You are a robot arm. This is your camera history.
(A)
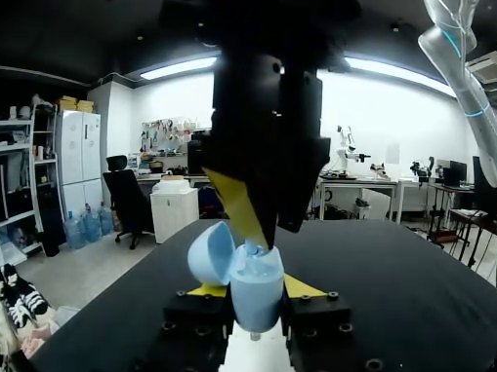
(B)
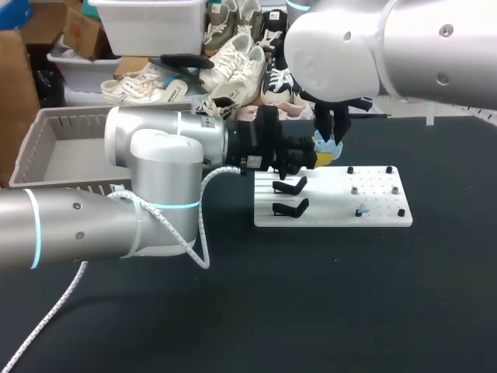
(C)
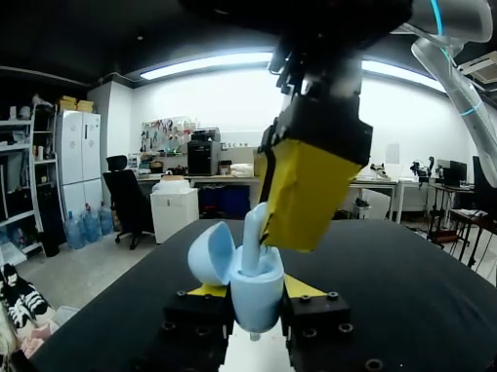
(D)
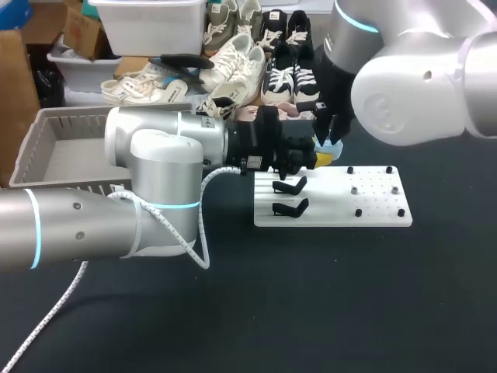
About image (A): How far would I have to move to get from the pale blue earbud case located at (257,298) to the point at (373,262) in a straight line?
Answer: ~35.8 cm
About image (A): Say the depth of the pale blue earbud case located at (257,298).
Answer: ~8.4 cm
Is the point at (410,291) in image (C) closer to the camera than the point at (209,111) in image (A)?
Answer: yes
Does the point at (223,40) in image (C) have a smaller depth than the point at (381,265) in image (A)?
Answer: no
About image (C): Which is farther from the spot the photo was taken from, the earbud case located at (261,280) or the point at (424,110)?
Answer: the point at (424,110)
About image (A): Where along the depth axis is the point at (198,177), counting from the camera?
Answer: ~264.0 cm
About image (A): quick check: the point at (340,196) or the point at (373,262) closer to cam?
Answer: the point at (373,262)
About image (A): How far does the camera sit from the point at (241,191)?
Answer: ~6.7 cm
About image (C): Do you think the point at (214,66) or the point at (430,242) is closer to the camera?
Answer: the point at (430,242)
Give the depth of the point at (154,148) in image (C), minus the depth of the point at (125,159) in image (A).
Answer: 140.8 cm
